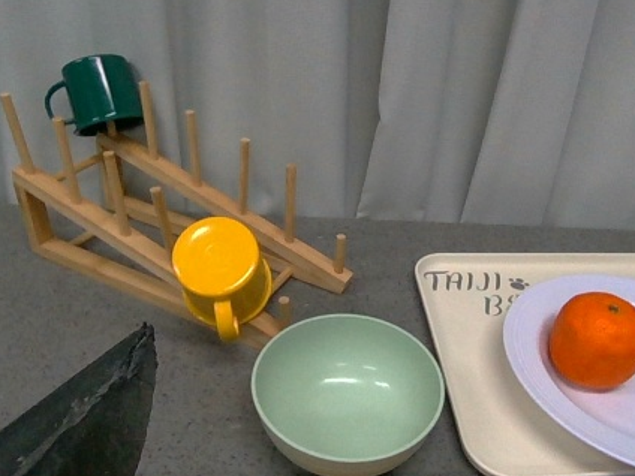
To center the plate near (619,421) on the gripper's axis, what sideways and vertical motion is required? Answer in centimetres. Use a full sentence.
In the gripper's frame, pointing the fingers straight at the plate near (619,421) calls for a shift of 21.0 cm right and 29.2 cm down.
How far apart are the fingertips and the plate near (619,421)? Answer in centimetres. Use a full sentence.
The plate near (619,421) sits 44.3 cm from the gripper's fingertips.
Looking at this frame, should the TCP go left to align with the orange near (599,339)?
nope
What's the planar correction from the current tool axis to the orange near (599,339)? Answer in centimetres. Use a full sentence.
The in-plane displacement from the gripper axis to the orange near (599,339) amounts to 18.8 cm right and 22.7 cm down.
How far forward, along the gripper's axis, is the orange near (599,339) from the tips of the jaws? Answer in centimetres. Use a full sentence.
Measured along the approach axis, the fingertips are short of the orange near (599,339) by 28.3 cm.
